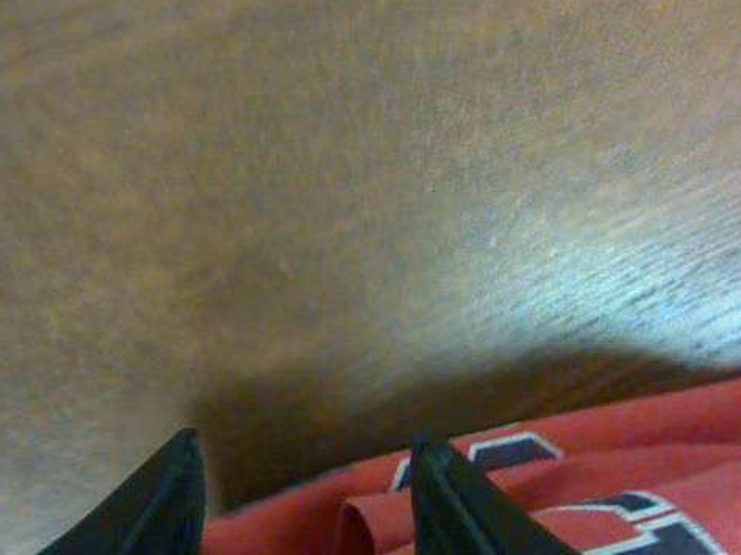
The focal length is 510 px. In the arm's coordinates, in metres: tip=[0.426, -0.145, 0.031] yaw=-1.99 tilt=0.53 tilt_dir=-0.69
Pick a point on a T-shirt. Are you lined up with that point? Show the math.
T-shirt: pixel (665, 474)
Where the gripper would land: (283, 409)
Error right in the picture ~ 0.095 m
Error up in the picture ~ -0.015 m
Picture right, in the arm's axes = (cos(yaw), sin(yaw)) = (cos(-1.99), sin(-1.99)) = (-0.407, -0.913)
Picture up, in the arm's axes = (-sin(yaw), cos(yaw)) = (0.913, -0.407)
Move = error right * picture right + error up * picture up = 0.095 * (-0.407, -0.913) + (-0.015) * (0.913, -0.407) = (-0.052, -0.081) m
Goal = tip + move = (0.426, -0.145) + (-0.052, -0.081) = (0.374, -0.226) m
Length of the move = sqrt((-0.052)**2 + (-0.081)**2) = 0.096 m
Lined up (within 0.02 m)? 0.096 >= 0.02, so no
